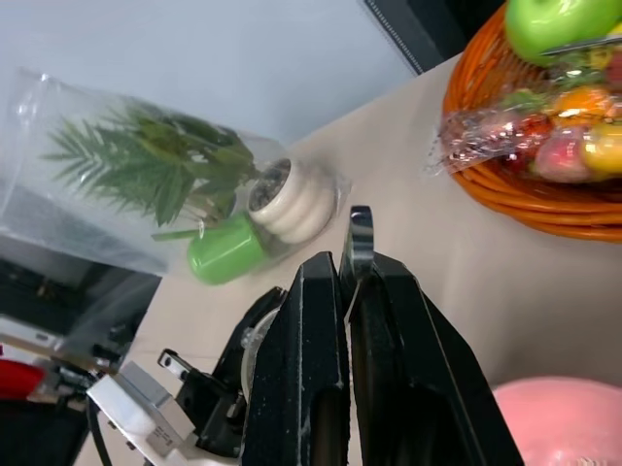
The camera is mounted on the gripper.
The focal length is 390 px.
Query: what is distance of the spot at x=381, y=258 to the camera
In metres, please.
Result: 0.086 metres
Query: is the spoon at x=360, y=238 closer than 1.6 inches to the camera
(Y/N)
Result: N
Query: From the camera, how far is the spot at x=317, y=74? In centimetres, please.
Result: 70.3 centimetres
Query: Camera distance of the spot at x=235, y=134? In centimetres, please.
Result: 39.9 centimetres
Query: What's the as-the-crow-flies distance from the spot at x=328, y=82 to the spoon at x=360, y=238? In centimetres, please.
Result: 69.7 centimetres
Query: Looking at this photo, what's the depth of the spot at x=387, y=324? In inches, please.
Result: 2.7 inches
